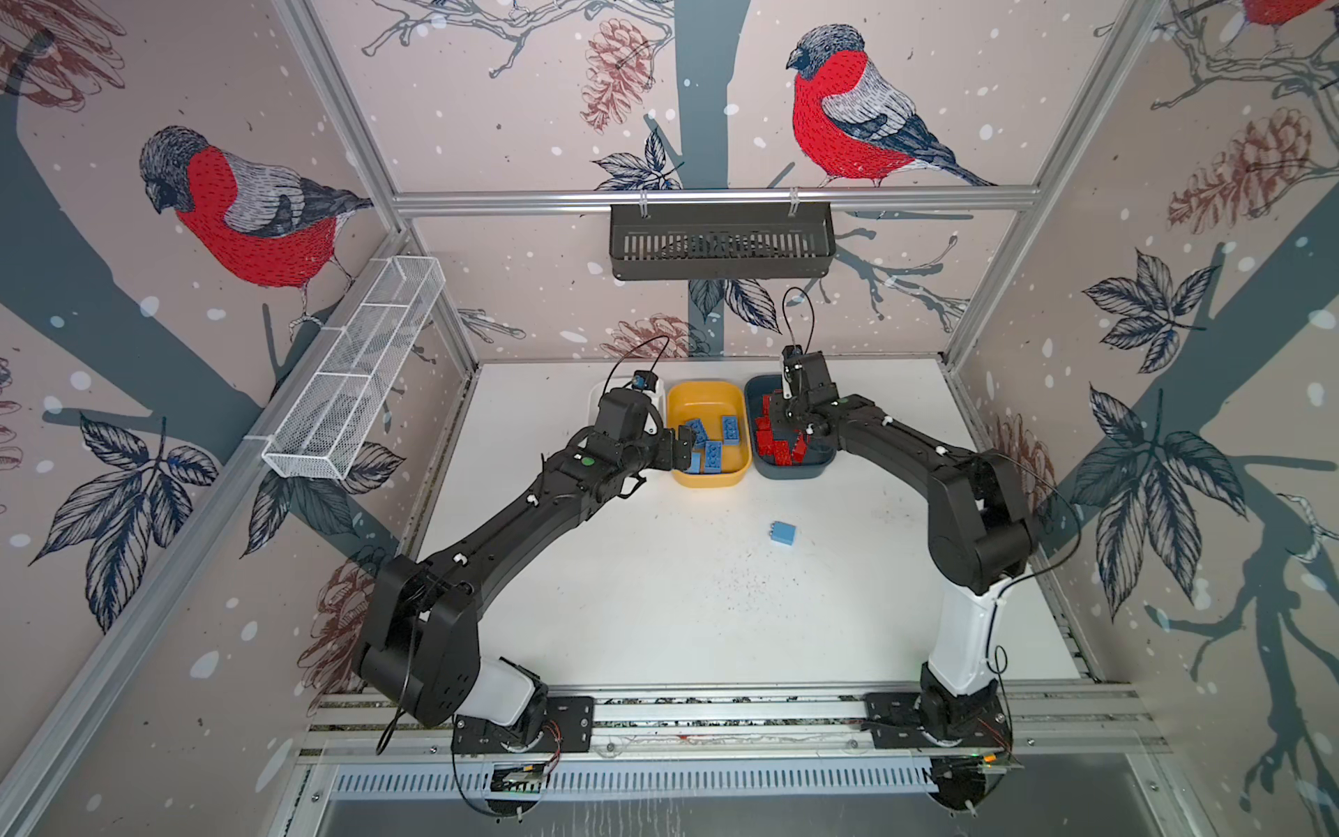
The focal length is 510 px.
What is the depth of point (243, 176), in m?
0.661
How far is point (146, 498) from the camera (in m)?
0.540
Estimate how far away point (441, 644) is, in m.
0.417
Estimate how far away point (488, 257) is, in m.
1.060
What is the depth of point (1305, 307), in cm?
53.2
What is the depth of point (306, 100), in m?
0.771
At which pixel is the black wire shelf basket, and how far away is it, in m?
(683, 242), 1.081 m
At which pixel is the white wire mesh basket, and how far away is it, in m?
(318, 437), 0.707 m
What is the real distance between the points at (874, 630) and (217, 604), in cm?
92.5
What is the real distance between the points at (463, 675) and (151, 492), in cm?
41.6
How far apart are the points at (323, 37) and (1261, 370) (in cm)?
130.7
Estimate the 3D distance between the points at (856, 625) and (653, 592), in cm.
34.4
